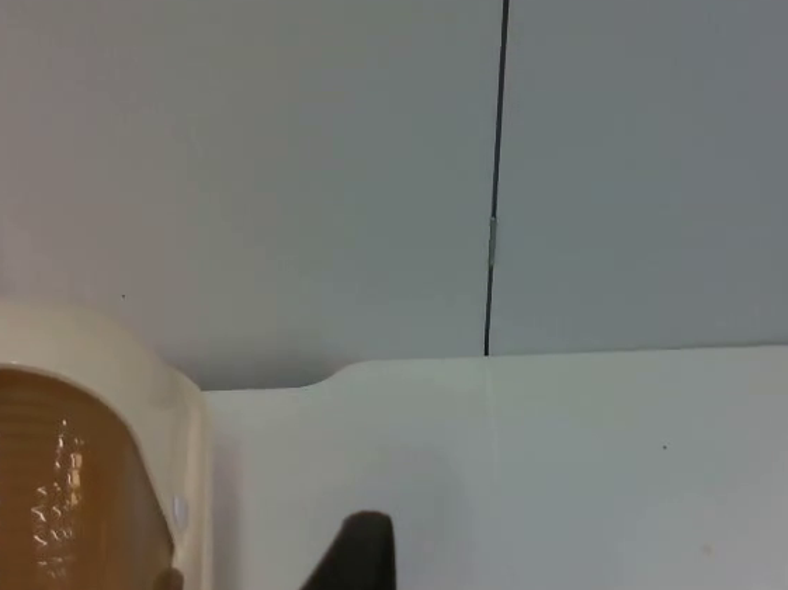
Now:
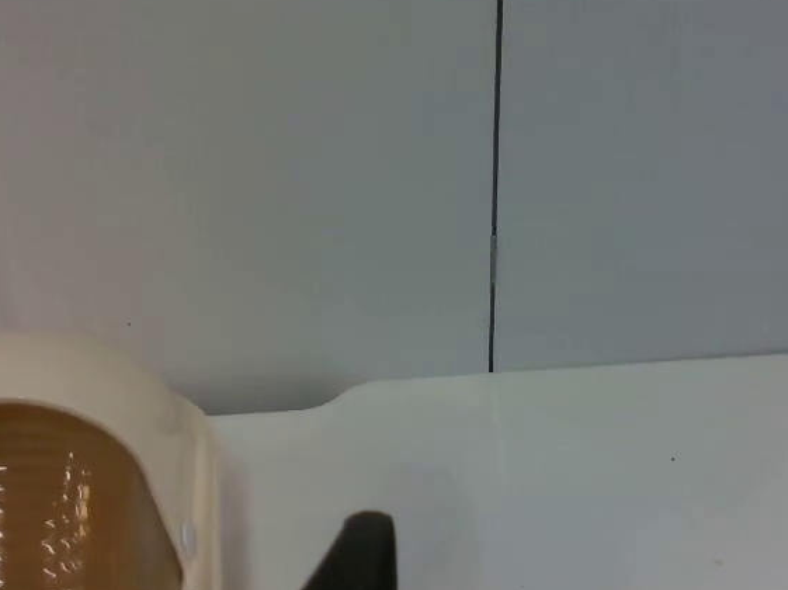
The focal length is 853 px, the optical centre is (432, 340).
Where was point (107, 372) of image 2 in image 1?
[102, 342]
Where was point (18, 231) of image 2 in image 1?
[15, 198]
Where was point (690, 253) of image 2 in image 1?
[690, 242]
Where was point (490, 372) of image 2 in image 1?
[486, 355]
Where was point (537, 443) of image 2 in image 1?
[531, 428]
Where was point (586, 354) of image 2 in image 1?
[582, 341]
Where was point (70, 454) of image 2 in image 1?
[64, 421]
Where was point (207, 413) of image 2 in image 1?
[201, 388]
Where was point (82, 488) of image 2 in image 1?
[74, 456]
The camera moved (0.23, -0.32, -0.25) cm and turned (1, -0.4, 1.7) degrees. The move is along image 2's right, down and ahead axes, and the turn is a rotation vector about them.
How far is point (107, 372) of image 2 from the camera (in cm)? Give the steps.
In image 1: (102, 342)
Lens distortion: small
With the camera's turn undone = (102, 342) rotated by (-1, 0.4, -1.7) degrees = (109, 367)
Shift in y = 367 - 372 = -5 px, too small to triangulate
Depth by eye ≈ 41.4 cm
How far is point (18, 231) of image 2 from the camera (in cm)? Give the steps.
In image 1: (15, 198)
Lens distortion: small
With the camera's turn undone = (15, 198) rotated by (-1, 0.4, -1.7) degrees = (20, 226)
Shift in y = 226 - 231 = -5 px, too small to triangulate
Depth by eye ≈ 59.7 cm
